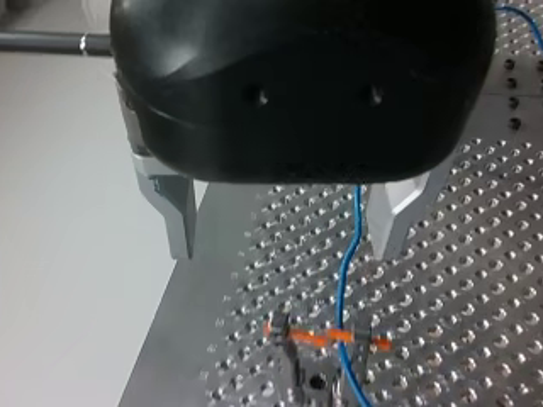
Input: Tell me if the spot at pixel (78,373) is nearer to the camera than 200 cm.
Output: Yes
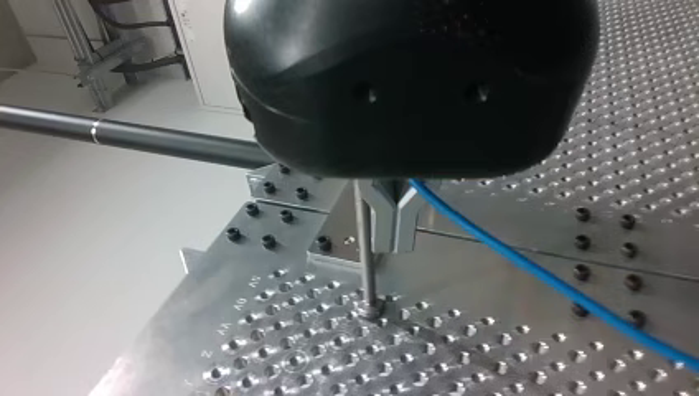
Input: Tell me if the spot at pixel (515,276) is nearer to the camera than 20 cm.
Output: No
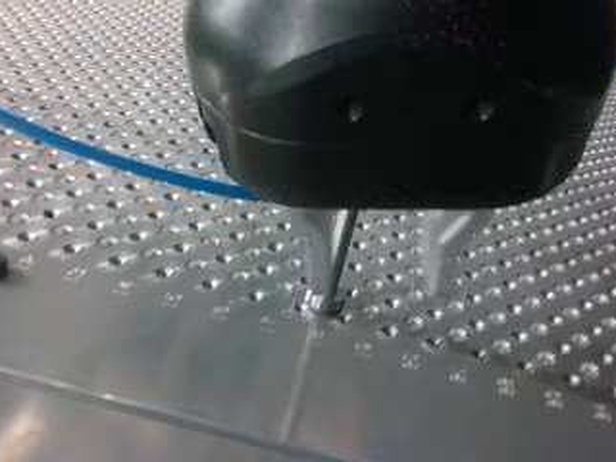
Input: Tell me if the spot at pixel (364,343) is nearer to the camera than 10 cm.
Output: No
